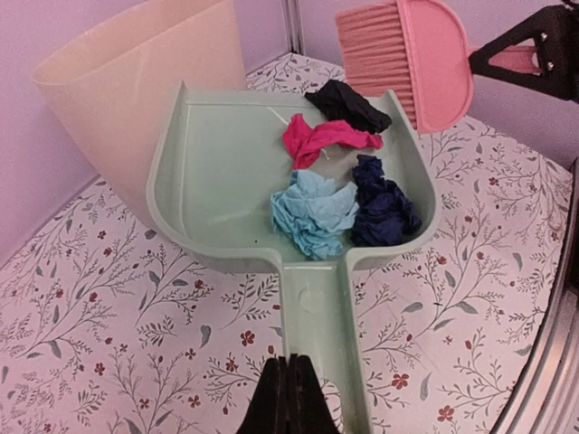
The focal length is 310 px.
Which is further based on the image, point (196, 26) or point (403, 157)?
point (196, 26)

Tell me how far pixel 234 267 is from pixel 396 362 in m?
0.246

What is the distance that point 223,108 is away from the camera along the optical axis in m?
0.178

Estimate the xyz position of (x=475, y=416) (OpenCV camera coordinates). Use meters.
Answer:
(0.193, 0.208, 0.227)

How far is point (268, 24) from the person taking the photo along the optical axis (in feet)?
2.167

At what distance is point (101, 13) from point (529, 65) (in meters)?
0.586

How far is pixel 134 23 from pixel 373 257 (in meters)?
0.417

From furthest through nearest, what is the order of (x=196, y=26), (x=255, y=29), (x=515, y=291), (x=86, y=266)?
(x=255, y=29), (x=86, y=266), (x=515, y=291), (x=196, y=26)

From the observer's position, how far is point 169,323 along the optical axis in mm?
334

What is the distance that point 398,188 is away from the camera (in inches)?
5.76

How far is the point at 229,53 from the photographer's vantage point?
27.4cm

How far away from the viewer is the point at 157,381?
0.291 metres

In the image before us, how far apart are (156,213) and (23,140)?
1.625 ft

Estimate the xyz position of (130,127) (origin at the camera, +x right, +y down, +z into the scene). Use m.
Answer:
(-0.129, -0.070, 0.227)

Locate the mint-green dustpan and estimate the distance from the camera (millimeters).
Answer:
(217, 172), 161 millimeters

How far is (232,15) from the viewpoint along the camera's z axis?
255 millimetres

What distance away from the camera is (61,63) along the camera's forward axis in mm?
270

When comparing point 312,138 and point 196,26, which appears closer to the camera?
point 312,138
